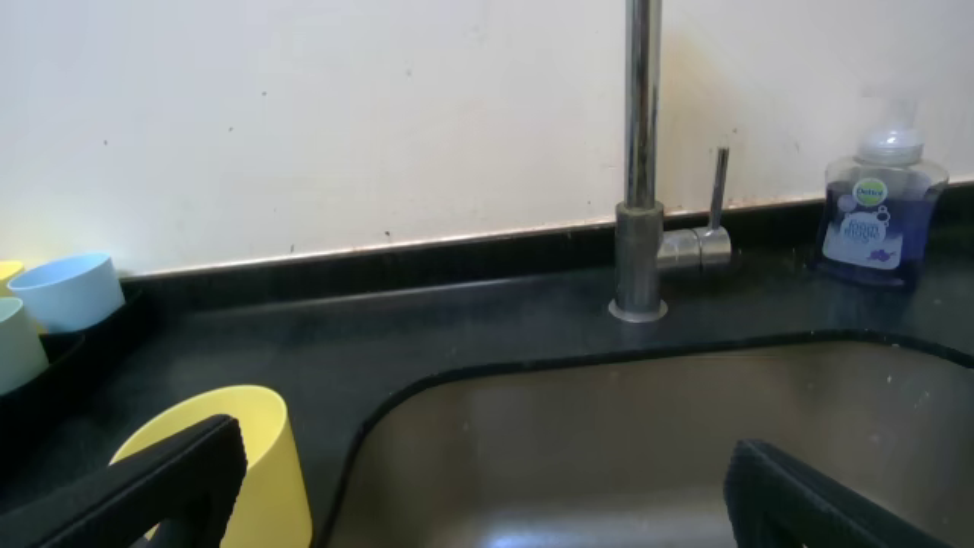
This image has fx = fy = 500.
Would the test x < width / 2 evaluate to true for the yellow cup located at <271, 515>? yes
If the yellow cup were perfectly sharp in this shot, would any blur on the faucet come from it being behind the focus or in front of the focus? behind the focus
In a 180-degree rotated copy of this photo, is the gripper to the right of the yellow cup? no
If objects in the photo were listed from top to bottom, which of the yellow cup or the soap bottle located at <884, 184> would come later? the yellow cup
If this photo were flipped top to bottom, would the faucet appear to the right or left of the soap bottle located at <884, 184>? left
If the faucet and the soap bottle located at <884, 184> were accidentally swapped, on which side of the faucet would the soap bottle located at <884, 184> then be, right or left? left
